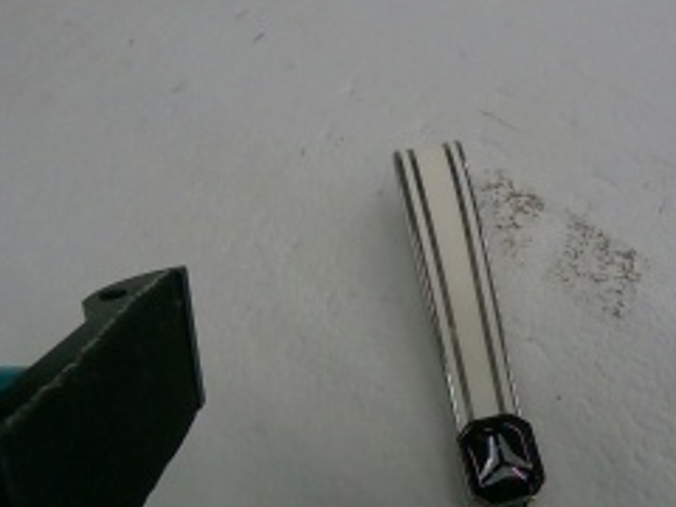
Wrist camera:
Estimate how far from the lens pixel 398,238 is. In millimetres, please.
163
How far from the camera would you say the silver strap keychain at 466,330 is? In millimetres, please.
134
Along the viewing direction, how far away is pixel 212,49? In millimetres, please.
211
Judge whether pixel 609,52 lies more than 400 mm away from the camera. True or false?
false
From the camera, how far is pixel 23,38? In millimetres, please.
227
Pixel 80,268 is how far from the camera? In millimetres, please.
171
